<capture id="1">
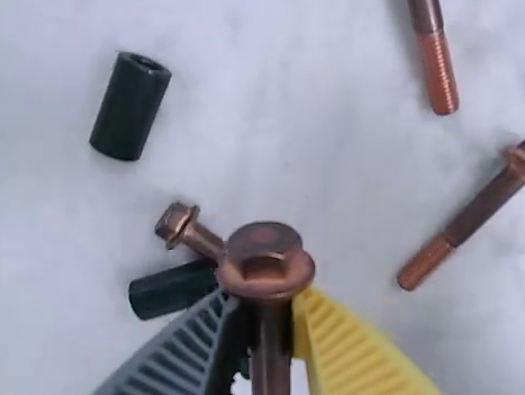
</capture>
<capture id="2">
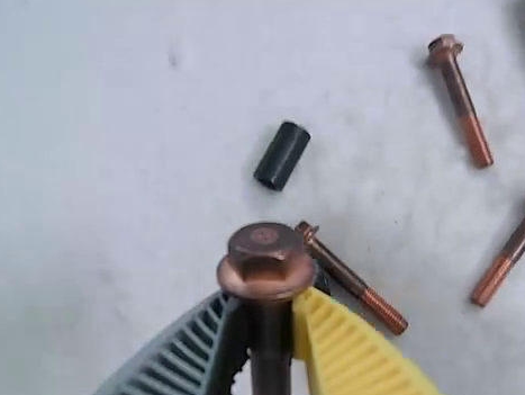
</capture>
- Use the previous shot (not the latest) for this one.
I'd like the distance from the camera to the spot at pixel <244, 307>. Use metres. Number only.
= 0.118
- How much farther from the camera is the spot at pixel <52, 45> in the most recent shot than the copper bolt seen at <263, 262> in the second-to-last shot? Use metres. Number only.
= 0.221
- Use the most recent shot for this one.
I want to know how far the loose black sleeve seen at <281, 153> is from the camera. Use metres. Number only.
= 0.276
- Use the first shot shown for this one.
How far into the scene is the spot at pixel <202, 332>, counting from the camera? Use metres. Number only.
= 0.106
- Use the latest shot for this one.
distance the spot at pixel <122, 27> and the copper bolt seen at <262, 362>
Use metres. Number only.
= 0.269
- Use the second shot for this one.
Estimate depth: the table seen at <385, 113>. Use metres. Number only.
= 0.288
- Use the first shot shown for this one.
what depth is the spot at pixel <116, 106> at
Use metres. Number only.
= 0.178
